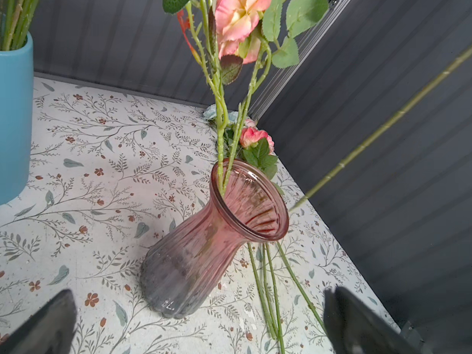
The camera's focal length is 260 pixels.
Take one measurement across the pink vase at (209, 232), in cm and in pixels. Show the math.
Physical size: about 21.6 cm
Edges: (142, 289), (270, 182)
Size in the image = sqrt((270 - 142)^2 + (289 - 182)^2) = 167 px
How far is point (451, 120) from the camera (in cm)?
58.7
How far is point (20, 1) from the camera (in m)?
0.226
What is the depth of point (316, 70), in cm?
83.9
